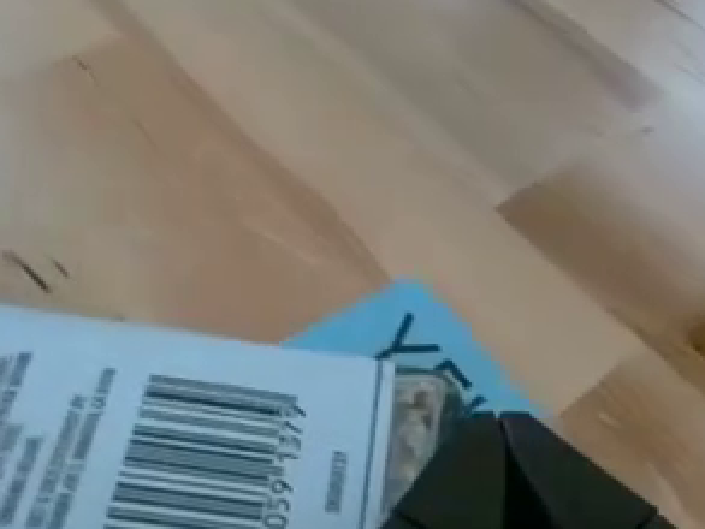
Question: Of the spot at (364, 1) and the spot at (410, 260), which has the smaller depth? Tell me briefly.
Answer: The spot at (410, 260).

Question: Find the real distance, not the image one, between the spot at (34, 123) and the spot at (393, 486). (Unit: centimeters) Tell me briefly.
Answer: That's roughly 15.1 cm.

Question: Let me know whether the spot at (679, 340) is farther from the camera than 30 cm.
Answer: Nope.

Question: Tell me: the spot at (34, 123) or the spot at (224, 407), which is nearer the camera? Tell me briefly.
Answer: the spot at (224, 407)

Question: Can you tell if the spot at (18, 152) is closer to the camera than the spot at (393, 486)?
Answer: Nope.

